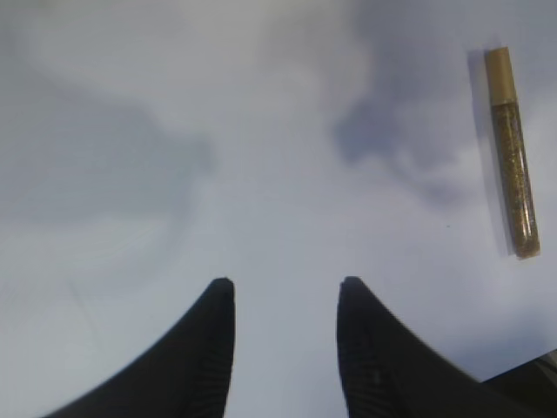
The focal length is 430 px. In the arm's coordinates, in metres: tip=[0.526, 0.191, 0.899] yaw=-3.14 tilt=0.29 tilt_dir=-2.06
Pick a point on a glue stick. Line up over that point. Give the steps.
Glue stick: at (511, 153)
Going straight down, the gripper lands at: (251, 223)
Error right in the image ≈ 0.155 m
Error up in the image ≈ 0.043 m
Image right, in the arm's axes = (cos(yaw), sin(yaw)) = (cos(-3.14), sin(-3.14)) = (-1.000, -0.002)
Image up, in the arm's axes = (-sin(yaw), cos(yaw)) = (0.002, -1.000)
Move = error right × image right + error up × image up = 0.155 × (-1.000, -0.002) + 0.043 × (0.002, -1.000) = (-0.155, -0.043) m
New position = tip + move = (0.526, 0.191) + (-0.155, -0.043) = (0.371, 0.148) m
Distance to move = √((-0.155)² + (-0.043)²) = 0.161 m
Lined up before the move (within 0.02 m)? 0.161 ≥ 0.02, so no
